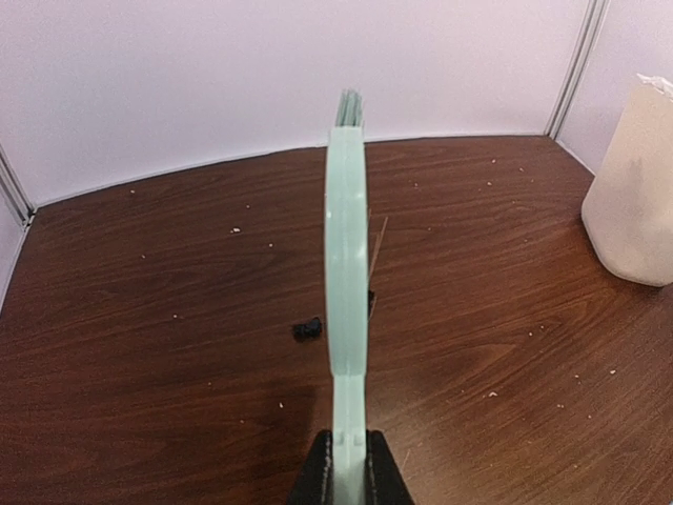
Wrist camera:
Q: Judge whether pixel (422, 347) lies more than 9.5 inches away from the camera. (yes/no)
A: Yes
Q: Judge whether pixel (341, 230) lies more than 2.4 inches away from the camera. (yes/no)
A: Yes
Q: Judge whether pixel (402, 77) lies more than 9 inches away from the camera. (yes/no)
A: Yes
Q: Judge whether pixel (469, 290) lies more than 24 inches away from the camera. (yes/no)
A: No
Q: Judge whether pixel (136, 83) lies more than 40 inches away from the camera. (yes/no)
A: No
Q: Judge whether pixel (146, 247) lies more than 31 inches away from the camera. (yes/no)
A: No
